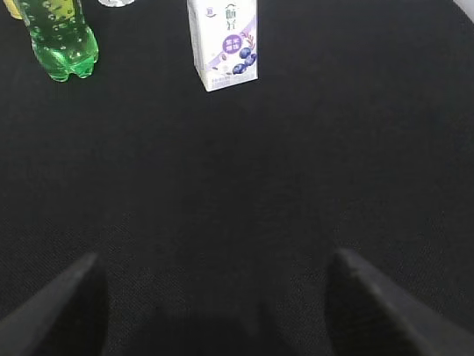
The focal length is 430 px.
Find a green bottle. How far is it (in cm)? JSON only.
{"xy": [63, 39], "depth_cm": 39.9}
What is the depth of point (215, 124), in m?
0.383
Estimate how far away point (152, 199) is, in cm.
33.8
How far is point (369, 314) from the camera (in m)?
0.093
